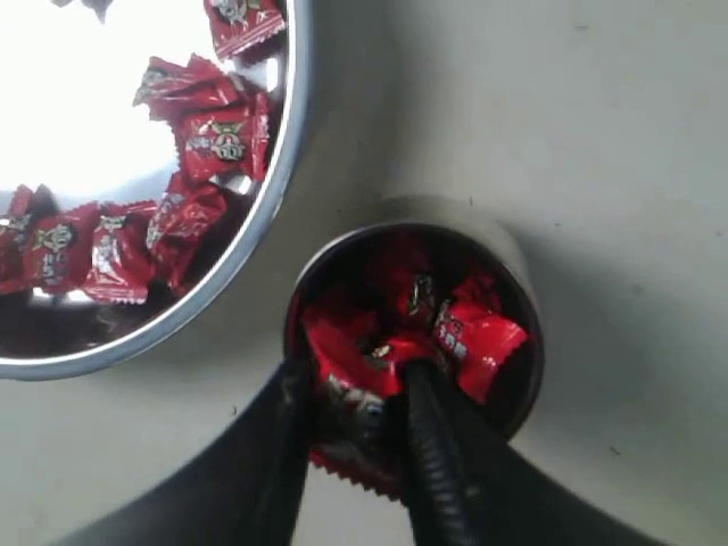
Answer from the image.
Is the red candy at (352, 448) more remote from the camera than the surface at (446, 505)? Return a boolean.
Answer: true
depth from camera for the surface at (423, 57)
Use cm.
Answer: 20.7
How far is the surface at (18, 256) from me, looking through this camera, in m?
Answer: 0.223
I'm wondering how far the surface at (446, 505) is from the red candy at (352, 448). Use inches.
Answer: 1.2
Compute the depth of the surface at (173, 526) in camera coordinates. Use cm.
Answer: 6.1
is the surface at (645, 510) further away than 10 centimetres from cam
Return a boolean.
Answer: true
